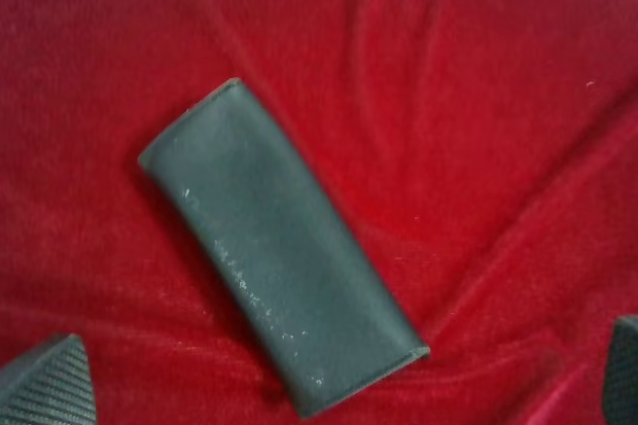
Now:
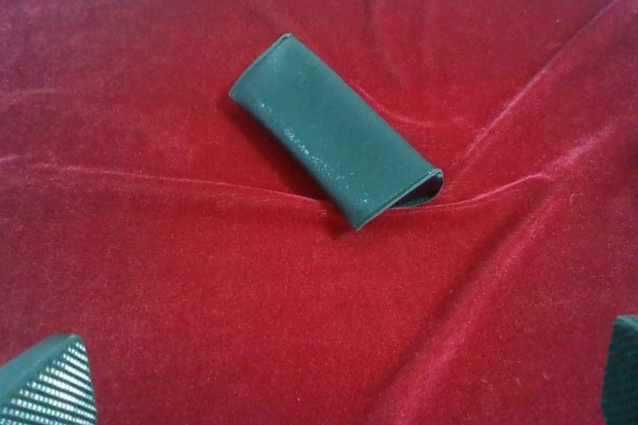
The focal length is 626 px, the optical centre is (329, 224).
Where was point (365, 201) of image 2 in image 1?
[319, 382]
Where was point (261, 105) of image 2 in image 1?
[184, 192]
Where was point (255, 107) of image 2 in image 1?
[175, 192]
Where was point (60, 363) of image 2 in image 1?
on the gripper
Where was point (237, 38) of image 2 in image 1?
[161, 51]
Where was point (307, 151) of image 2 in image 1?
[243, 284]
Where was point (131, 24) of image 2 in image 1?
[6, 4]
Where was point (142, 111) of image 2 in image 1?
[7, 162]
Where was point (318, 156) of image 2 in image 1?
[259, 295]
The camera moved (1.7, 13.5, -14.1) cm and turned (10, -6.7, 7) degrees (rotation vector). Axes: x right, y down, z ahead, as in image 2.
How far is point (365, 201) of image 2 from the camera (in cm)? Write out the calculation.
In image 1: (319, 382)
Lens distortion: small
Corrected for the turn = (319, 382) rotated by (-10, 6.7, -7) degrees = (422, 502)
Disparity in y = 502 − 201 = 301 px
Pixels from centre = 502 − 224 = 278 px
Depth = (focal length × move down − pixels from centre × move ahead) / disparity = (626 × 13.5 − 278 × (-14.1)) / 301 = (8451 − (-3919.8)) / 301 = 12370.8 / 301 = 41.1 cm
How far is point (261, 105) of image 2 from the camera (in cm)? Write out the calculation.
In image 1: (184, 192)
Lens distortion: small
Corrected for the turn = (184, 192) rotated by (-10, 6.7, -7) degrees = (262, 314)
Disparity in y = 314 − 105 = 209 px
Pixels from centre = 314 − 224 = 90 px
Depth = (focal length × move down − pixels from centre × move ahead) / disparity = (626 × 13.5 − 90 × (-14.1)) / 209 = (8451 − (-1269)) / 209 = 9720 / 209 = 46.5 cm
